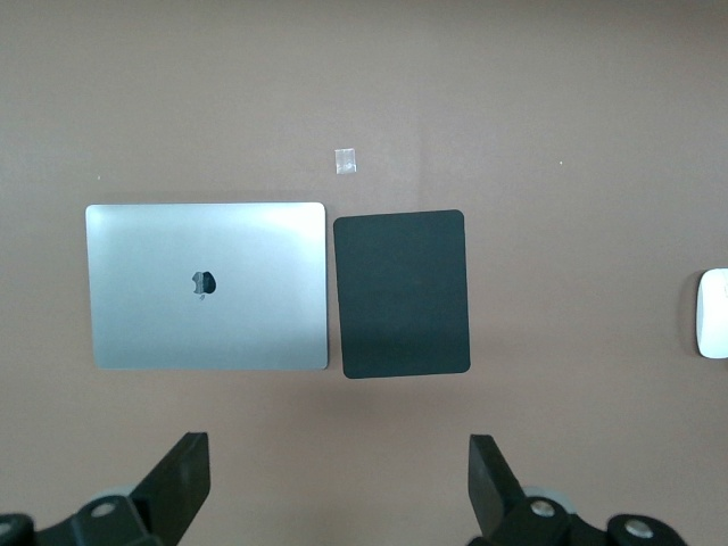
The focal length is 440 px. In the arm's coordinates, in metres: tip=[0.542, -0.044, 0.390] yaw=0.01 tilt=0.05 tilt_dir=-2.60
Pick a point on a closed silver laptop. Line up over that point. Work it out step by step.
Closed silver laptop: pixel (206, 287)
Spot straight below the gripper: (372, 292)
Gap right in the image ≈ -0.210 m
Gap up in the image ≈ 0.009 m
Image right, in the arm's axes = (cos(yaw), sin(yaw)) = (cos(0.01), sin(0.01)) = (1.000, 0.010)
Image up, in the arm's axes = (-sin(yaw), cos(yaw)) = (-0.010, 1.000)
Move = gap right × image right + gap up × image up = -0.210 × (1.000, 0.010) + 0.009 × (-0.010, 1.000) = (-0.210, 0.007) m
Target = tip + move = (0.542, -0.044) + (-0.210, 0.007) = (0.332, -0.037) m
Length of the move = √((-0.210)² + 0.007²) = 0.210 m
Lined up already (within 0.02 m)? 0.210 ≥ 0.02, so no
